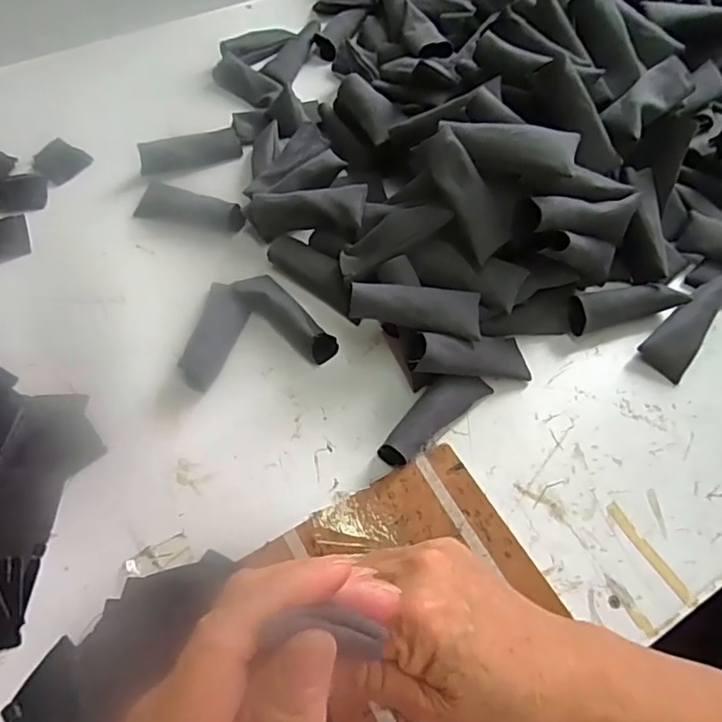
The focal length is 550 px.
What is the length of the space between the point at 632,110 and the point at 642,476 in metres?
0.308

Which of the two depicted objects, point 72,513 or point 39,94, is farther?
point 39,94

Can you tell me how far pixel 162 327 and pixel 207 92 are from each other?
1.099ft

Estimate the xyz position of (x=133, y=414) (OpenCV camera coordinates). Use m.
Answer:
(-0.181, 0.043, 0.438)

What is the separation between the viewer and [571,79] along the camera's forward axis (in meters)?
0.445

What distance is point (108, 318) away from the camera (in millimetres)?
489

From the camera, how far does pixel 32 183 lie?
0.565 meters

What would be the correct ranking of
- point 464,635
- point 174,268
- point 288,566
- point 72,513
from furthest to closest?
point 174,268
point 72,513
point 464,635
point 288,566

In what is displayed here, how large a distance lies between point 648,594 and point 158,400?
1.277 feet

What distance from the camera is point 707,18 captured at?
22.41 inches

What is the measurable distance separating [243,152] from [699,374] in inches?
19.46

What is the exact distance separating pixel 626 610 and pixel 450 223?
306 millimetres

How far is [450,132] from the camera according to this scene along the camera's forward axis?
0.419 meters

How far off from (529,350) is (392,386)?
124 millimetres

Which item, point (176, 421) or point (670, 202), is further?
point (670, 202)

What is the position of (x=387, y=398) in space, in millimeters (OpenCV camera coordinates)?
(22, 31, 453)

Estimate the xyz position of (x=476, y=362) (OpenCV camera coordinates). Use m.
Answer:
(0.092, 0.002, 0.435)

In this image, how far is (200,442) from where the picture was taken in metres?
0.428

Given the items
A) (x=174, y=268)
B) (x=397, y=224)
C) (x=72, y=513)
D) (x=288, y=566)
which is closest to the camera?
(x=288, y=566)

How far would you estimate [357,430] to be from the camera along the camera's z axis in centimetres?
43.7

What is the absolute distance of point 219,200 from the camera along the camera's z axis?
1.785 ft

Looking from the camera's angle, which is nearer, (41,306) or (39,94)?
(41,306)

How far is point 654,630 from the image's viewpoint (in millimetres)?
366
